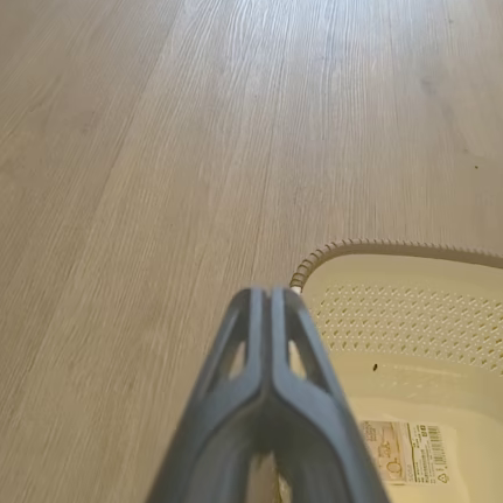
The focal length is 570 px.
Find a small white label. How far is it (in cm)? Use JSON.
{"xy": [405, 446], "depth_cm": 53.2}
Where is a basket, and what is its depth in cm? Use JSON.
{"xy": [477, 343], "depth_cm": 57.2}
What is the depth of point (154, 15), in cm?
94.8
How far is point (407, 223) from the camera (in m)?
0.740
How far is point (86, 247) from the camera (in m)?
0.628
